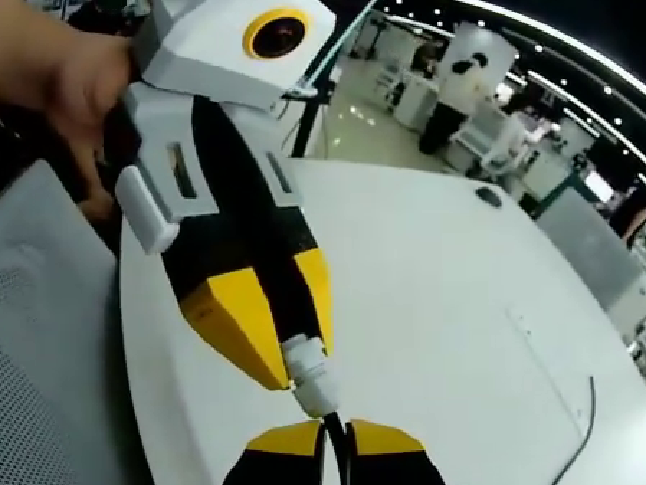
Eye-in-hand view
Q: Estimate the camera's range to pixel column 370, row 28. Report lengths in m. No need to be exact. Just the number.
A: 4.74
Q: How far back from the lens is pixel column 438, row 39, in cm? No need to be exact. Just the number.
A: 452
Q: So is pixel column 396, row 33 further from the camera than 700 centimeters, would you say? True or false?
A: false
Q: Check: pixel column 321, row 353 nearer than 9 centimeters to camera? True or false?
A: false
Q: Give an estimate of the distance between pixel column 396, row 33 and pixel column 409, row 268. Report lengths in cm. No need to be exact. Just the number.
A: 588
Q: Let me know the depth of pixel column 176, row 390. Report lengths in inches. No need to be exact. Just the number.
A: 9
